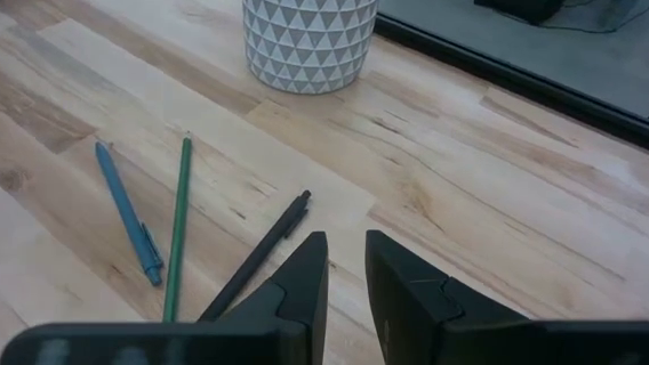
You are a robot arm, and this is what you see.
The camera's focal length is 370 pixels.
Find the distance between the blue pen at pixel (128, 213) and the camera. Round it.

It's roughly 27 centimeters from the lens.

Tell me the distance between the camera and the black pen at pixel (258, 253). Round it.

Around 26 centimeters.

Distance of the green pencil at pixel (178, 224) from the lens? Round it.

About 27 centimeters.

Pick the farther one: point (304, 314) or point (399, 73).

Point (399, 73), by depth.

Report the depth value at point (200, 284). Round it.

I'd say 24 centimeters.

